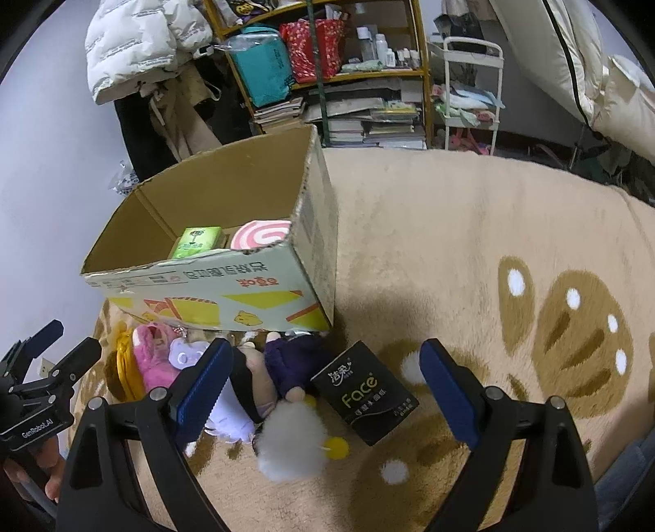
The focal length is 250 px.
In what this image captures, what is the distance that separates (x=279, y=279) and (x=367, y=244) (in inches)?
5.17

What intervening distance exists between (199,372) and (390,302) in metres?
0.166

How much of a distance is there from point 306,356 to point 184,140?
3.369ft

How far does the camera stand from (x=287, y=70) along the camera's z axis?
2.224 feet

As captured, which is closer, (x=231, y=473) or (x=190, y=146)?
(x=231, y=473)

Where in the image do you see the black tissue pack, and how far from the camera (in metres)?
[364,392], 0.152 metres

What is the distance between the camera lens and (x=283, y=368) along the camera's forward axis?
0.167 m

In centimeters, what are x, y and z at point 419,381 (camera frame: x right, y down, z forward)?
(7.1, 8.4, 17.0)

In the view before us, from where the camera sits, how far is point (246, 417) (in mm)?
144

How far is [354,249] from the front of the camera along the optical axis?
0.249 meters

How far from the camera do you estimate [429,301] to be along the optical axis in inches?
7.97

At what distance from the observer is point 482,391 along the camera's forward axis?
0.067 metres

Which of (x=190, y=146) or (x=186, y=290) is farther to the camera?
(x=190, y=146)

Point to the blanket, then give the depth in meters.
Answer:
[471, 229], 0.231 meters

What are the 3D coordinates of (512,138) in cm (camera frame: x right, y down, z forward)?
(96.3, -69.1, 90.3)

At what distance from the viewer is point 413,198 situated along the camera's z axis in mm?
275

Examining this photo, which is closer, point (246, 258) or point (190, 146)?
point (246, 258)

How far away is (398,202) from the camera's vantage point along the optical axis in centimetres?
27.5

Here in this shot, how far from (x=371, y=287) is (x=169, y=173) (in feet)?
0.832
